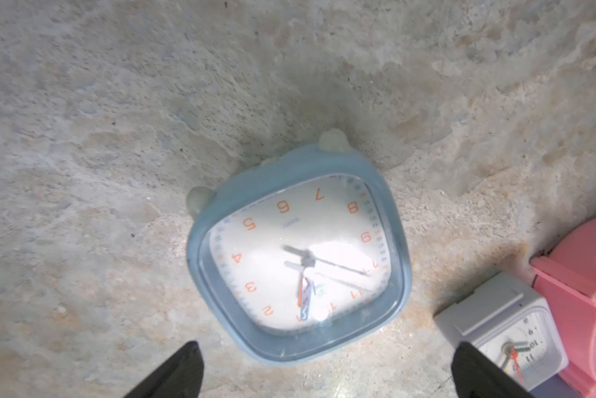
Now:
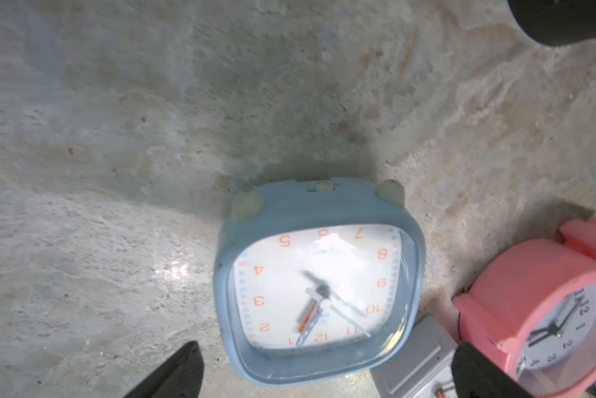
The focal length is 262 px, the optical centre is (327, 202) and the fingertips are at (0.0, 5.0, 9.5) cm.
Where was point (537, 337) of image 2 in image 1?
out of view
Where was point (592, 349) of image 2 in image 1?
out of view
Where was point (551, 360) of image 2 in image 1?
out of view
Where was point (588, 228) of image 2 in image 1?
out of view
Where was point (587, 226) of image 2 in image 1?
out of view
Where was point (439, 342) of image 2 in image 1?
[521, 291]
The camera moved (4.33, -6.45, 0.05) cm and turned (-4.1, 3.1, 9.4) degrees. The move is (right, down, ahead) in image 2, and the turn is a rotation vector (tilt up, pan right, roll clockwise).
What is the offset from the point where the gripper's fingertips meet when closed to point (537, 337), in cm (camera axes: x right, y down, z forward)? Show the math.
Match in image 1: out of view, so can't triangulate
Depth by eye ≈ 19.1 cm
Right of the camera ≈ 15.4 cm
Down from the camera ≈ 9.3 cm
From the fingertips = (right, down, depth) - fingertips = (15.4, 9.3, 19.1) - (0.0, 5.0, 9.5) = (15.4, 4.3, 9.6) cm
Between the fingers? no
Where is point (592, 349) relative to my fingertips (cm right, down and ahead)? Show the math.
Match in image 1: out of view, so can't triangulate
Depth by eye ≈ 19.4 cm
Right of the camera ≈ 19.8 cm
Down from the camera ≈ 10.3 cm
From the fingertips = (right, down, depth) - fingertips = (19.8, 10.3, 19.4) - (0.0, 5.0, 9.5) = (19.8, 5.3, 9.9) cm
Between the fingers? no
